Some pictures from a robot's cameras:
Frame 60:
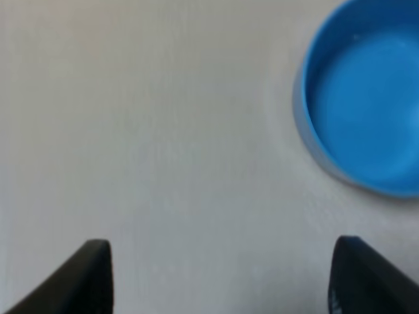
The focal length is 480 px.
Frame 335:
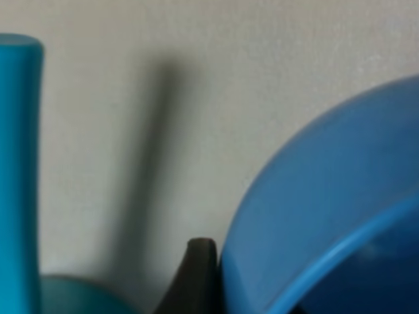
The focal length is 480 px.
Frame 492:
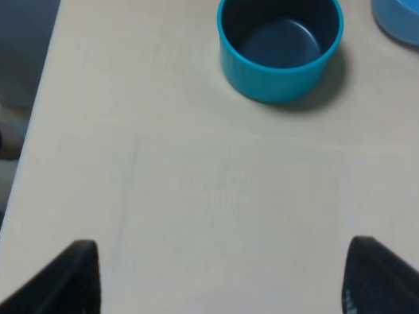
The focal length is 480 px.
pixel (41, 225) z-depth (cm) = 42
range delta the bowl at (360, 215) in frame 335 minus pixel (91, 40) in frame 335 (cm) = -13
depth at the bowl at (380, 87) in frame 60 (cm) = 31
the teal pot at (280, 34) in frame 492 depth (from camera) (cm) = 49
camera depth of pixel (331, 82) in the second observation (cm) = 19
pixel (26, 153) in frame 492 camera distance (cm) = 45
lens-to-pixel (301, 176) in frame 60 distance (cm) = 31
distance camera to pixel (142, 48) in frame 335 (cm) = 20
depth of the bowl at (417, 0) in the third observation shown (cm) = 51
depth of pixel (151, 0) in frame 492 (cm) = 51
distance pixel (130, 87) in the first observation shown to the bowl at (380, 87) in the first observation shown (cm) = 16
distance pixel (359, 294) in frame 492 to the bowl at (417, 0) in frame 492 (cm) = 47
